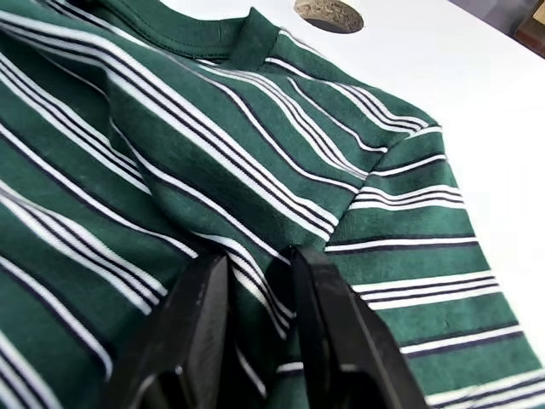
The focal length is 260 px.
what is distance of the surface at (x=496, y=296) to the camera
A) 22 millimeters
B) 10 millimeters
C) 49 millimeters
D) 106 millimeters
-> D)
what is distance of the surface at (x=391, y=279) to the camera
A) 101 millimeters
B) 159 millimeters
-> A)
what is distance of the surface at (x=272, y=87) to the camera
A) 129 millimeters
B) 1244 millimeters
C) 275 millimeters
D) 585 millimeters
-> A)
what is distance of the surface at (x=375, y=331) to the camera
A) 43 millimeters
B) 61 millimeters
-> B)
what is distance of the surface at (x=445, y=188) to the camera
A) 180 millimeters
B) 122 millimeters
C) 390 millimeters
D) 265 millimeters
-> B)
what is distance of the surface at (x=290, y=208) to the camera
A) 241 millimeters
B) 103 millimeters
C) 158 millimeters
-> B)
